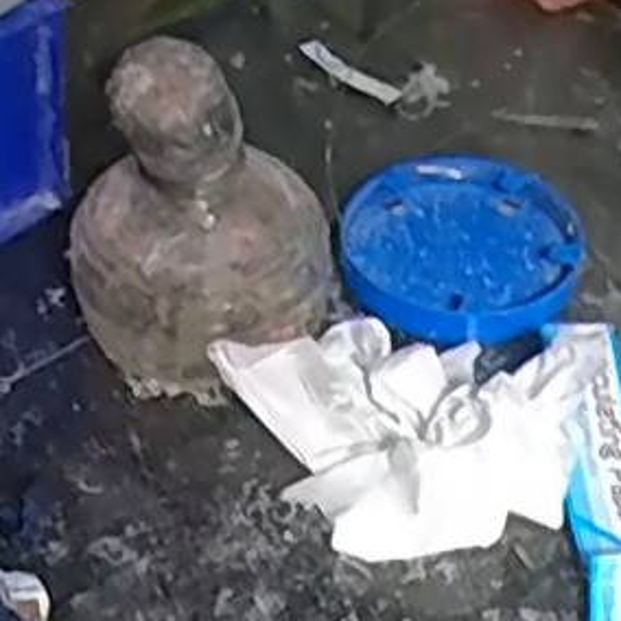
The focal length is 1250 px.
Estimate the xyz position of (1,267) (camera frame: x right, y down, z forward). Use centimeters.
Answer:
(-10.1, -1.3, 42.3)

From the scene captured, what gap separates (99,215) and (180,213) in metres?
0.030

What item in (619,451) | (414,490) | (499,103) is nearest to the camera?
(414,490)

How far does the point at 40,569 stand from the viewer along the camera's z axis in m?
0.337

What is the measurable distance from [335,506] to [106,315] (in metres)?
0.091

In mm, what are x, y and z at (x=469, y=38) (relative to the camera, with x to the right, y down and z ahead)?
(66, -112, 519)

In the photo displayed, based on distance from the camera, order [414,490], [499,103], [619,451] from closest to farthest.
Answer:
[414,490] < [619,451] < [499,103]

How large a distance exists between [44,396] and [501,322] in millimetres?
144

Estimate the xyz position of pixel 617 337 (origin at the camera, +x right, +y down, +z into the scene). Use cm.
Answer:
(10.0, 0.9, 40.0)

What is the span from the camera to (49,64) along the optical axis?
0.408 metres

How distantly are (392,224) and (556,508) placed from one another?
0.441 ft

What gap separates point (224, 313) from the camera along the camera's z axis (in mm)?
363

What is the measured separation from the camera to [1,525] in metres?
0.346

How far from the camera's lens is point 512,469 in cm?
32.7

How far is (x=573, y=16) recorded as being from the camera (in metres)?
0.543

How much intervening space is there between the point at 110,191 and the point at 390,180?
10.8cm

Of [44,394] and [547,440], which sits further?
[44,394]

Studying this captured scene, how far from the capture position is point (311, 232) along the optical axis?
0.379m

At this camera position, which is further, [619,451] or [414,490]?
[619,451]

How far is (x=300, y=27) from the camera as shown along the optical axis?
0.522 m

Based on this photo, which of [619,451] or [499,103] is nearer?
[619,451]

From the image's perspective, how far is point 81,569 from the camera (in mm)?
337

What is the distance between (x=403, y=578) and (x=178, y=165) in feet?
0.414
